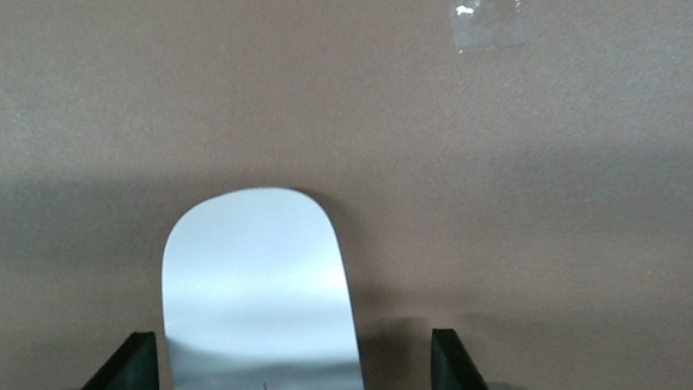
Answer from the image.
<question>Check the distance from my fingertips to the white oval mouse.</question>
<answer>1 in</answer>
